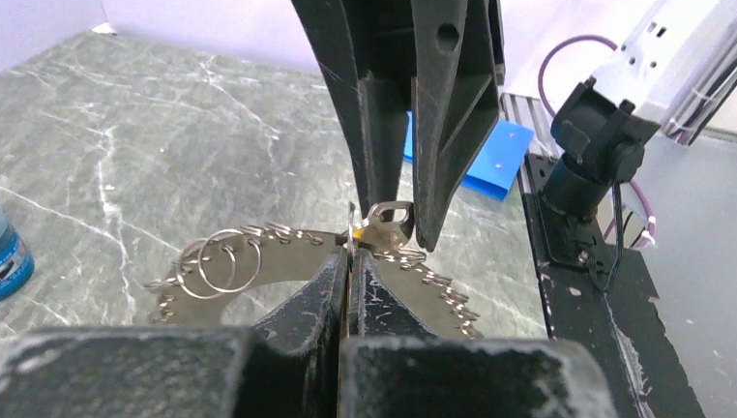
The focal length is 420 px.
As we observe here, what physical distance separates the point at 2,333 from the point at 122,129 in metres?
0.275

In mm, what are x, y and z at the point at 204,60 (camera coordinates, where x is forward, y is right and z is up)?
(665, -262, 238)

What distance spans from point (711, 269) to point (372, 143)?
1.616 ft

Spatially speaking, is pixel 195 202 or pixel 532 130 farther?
pixel 532 130

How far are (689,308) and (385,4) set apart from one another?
44.3cm

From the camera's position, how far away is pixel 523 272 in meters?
0.426

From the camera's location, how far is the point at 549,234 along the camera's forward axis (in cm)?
45.8

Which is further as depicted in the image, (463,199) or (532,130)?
(532,130)

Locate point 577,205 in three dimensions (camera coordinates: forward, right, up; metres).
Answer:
(0.468, 0.237, 0.004)

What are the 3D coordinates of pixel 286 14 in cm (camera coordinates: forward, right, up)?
(68.4, -13.5, 32.0)

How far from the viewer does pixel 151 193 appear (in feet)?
1.431

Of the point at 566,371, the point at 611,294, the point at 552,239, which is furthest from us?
the point at 552,239

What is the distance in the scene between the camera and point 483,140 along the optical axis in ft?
0.633

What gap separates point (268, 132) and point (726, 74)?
2.213ft

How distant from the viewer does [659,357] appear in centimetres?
36.6

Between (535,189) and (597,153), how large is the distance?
0.386 ft

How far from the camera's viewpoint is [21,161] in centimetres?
44.3

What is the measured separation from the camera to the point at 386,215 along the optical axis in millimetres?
160

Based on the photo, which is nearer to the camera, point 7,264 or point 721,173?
point 7,264

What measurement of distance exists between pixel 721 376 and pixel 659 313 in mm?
66

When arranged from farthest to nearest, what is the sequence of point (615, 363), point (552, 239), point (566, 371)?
1. point (552, 239)
2. point (615, 363)
3. point (566, 371)

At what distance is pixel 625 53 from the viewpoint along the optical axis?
0.384 meters

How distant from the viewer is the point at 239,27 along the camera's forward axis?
0.709 meters
